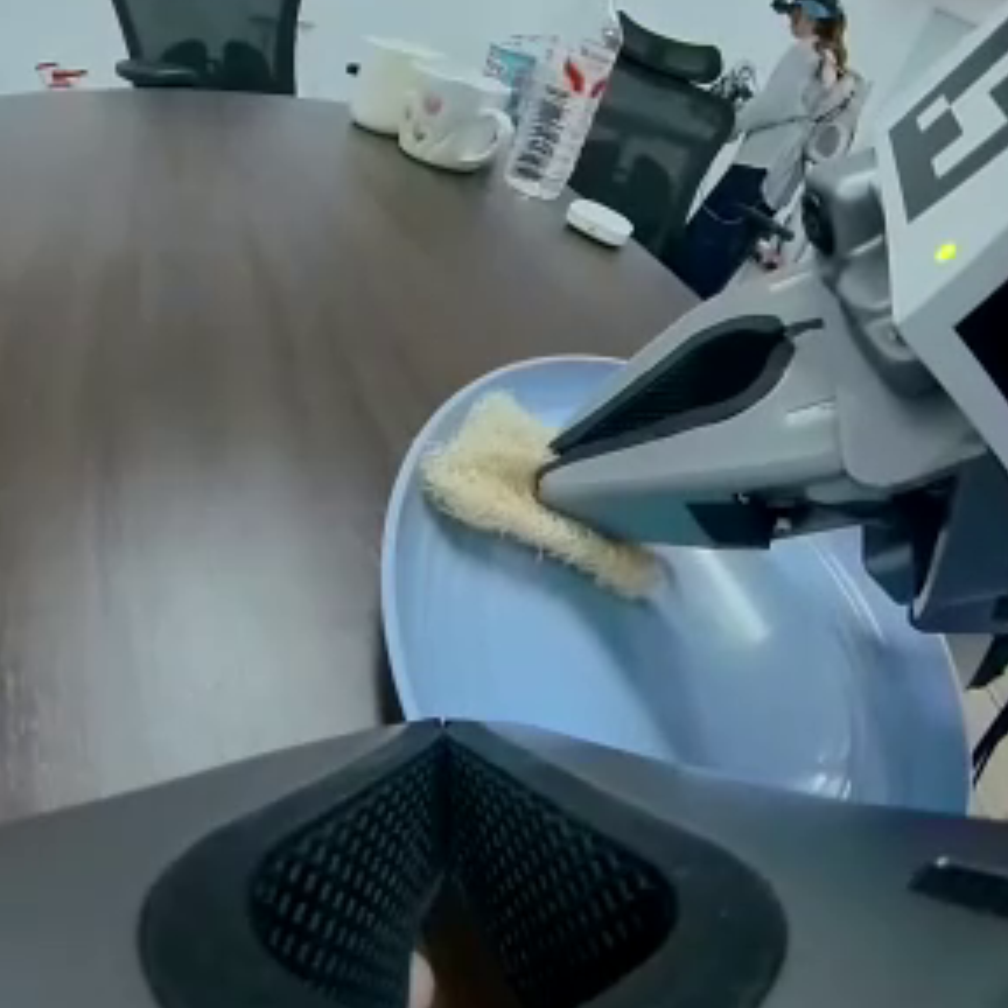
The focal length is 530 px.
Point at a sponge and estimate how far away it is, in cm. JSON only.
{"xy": [533, 505], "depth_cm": 17.9}
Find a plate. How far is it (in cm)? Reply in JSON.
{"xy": [712, 638], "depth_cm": 18.5}
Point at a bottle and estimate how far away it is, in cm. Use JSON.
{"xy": [533, 110], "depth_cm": 45.4}
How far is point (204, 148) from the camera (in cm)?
40.0
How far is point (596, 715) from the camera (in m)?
0.16
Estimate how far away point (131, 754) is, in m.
0.12
